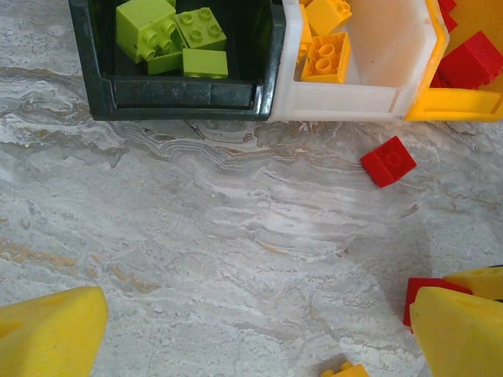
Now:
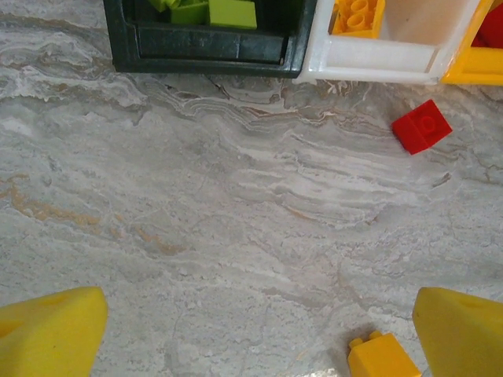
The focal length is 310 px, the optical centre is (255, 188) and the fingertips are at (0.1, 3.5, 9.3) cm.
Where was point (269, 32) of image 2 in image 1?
[238, 80]
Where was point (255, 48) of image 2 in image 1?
[225, 95]
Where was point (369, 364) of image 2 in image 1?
out of view
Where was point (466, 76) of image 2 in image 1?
[428, 114]
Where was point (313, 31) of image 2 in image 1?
[280, 78]
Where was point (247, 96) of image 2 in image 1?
[222, 137]
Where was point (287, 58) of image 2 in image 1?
[256, 103]
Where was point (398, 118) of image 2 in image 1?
[366, 154]
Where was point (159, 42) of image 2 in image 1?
[134, 93]
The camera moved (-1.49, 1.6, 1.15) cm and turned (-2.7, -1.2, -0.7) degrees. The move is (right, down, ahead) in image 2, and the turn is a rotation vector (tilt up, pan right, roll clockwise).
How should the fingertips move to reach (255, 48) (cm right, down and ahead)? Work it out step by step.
Same point in image 1: (225, 95)
Lens distortion: small
With the camera's turn undone = (225, 95) rotated by (2.7, 1.2, 0.7) degrees = (232, 79)
Parallax in y = 79 - 48 = 31 px
Pixels from centre = 79 - 188 = -109 px
Depth = (focal length · move down - pixels from centre · move ahead) / parallax = (310 · 1.6 - (-109) · 1.15) / 31 = (496 - (-125.35)) / 31 = 621.35 / 31 = 20.0 cm
Right of the camera ≈ 0.0 cm
Down from the camera ≈ -9.2 cm
Offset = (right, down, depth) - fingertips = (0.0, -9.2, 20.0) - (0.1, 3.5, 9.3) = (-0.1, -12.7, 10.7) cm
Between the fingers? no
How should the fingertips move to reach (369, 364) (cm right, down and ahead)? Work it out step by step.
Same point in image 1: out of view, so can't triangulate
Depth ≈ 19.2 cm
Right of the camera ≈ 7.2 cm
Down from the camera ≈ 11.1 cm
Offset = (right, down, depth) - fingertips = (7.2, 11.1, 19.2) - (0.1, 3.5, 9.3) = (7.1, 7.6, 9.9) cm
Between the fingers? no
